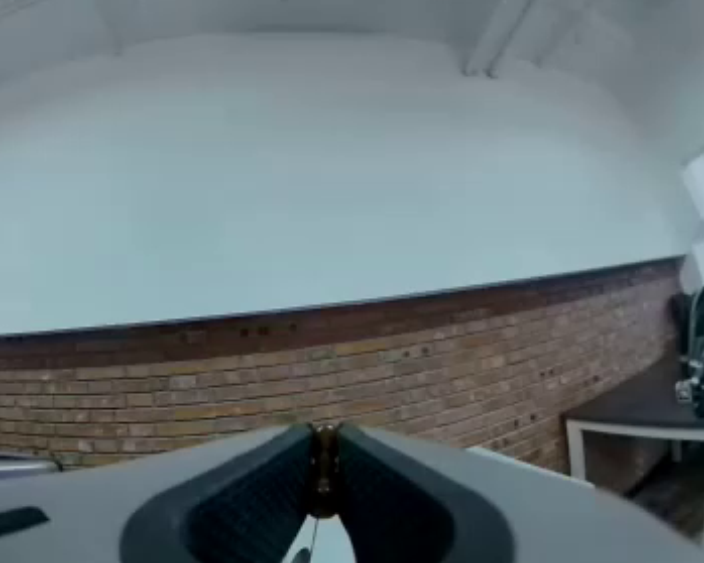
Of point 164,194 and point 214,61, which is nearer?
point 164,194

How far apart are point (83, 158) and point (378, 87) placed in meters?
1.503

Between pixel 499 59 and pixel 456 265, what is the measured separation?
1.467 m

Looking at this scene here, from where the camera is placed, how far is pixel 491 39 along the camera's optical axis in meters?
1.438

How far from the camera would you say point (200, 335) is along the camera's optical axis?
1088 mm

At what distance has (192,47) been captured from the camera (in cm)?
132.0

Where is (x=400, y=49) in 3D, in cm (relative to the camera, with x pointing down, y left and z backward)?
(-141.6, -32.3, -160.1)

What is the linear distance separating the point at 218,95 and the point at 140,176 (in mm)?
558

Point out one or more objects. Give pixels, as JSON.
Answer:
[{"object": "spoon", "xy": [323, 457]}]

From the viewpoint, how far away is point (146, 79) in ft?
3.962

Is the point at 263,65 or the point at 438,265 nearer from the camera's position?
the point at 438,265

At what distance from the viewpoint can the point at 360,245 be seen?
1.171 metres

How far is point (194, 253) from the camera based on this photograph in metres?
1.035

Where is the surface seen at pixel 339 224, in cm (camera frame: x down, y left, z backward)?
(-22.2, 4.6, -117.9)

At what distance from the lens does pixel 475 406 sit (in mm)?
1223

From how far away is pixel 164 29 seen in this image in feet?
4.063

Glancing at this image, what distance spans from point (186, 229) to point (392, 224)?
815mm
